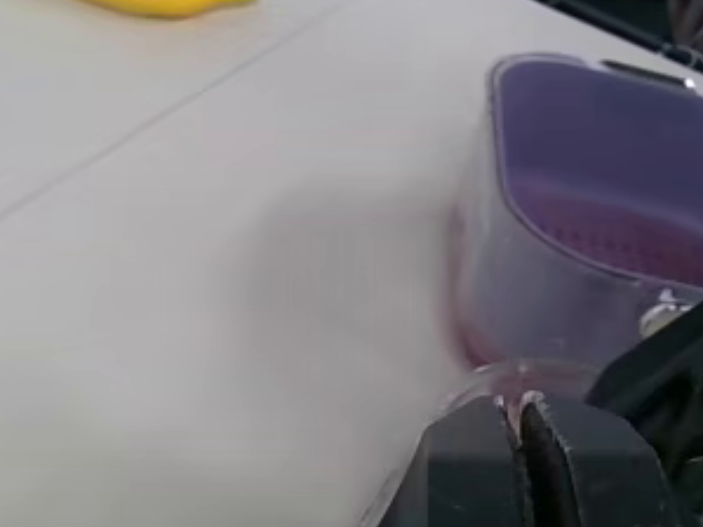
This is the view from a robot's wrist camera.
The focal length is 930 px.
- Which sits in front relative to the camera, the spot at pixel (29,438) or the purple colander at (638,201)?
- the spot at pixel (29,438)
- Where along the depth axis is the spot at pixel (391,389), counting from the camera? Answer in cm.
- 32.1 centimetres
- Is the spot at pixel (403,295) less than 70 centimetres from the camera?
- yes
